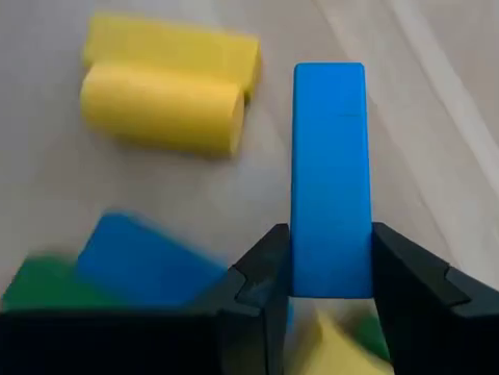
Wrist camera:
### Would `dist(the blue block at [332, 220]) < dist(the yellow bar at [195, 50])` evaluate to true, with dist measured from the camera?
yes

### If the image's left-right axis were reversed, which side of the yellow bar would the blue block at [332, 220] be on: right or left?
left

### Rejecting the object shown lower in the frame, which of the blue block at [332, 220] or the yellow bar would be chosen?
the yellow bar

### Suppose the yellow bar and the blue block at [332, 220] swapped spots. In the image, which side of the yellow bar would the blue block at [332, 220] then be on: left or right?
left

### If a cord tied at the lens exactly reached the blue block at [332, 220], would it be too short for the yellow bar?
yes

### If the image is revealed gradually from the bottom up, which of the blue block at [332, 220] or the yellow bar appears last?
the yellow bar

